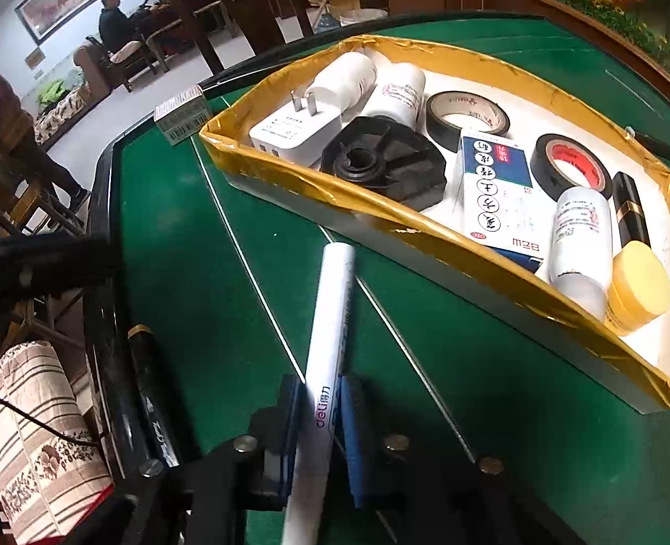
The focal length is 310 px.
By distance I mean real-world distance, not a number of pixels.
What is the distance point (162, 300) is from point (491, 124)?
0.244m

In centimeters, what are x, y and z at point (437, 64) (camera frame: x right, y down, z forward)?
(8.5, -17.3, 20.2)

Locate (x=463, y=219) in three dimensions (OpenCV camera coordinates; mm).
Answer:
(52, -22, 117)

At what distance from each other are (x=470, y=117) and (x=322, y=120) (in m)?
0.110

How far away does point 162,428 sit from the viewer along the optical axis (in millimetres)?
111

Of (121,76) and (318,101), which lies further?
(121,76)

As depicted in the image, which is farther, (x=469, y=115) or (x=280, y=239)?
(x=469, y=115)

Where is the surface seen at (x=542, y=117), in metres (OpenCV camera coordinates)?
(0.162, -0.125, 0.179)

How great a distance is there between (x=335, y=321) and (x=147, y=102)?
3.061 meters

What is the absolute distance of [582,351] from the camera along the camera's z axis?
9.8 cm

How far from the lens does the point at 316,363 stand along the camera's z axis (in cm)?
12.0

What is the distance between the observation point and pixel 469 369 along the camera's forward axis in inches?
4.69

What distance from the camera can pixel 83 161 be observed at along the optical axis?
1.903m

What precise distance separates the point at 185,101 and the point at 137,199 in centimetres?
9.2

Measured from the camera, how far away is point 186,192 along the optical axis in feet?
0.662

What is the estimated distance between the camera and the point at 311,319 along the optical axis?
0.142 metres

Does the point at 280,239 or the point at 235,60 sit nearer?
the point at 280,239

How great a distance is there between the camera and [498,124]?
17.1 centimetres

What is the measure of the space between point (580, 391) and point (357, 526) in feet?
0.391

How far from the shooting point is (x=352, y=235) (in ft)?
0.493

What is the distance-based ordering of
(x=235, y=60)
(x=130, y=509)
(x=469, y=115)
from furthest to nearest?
1. (x=235, y=60)
2. (x=469, y=115)
3. (x=130, y=509)

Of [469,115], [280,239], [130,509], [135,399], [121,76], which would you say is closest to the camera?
[130,509]

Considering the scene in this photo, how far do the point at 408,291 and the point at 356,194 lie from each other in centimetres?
5.6
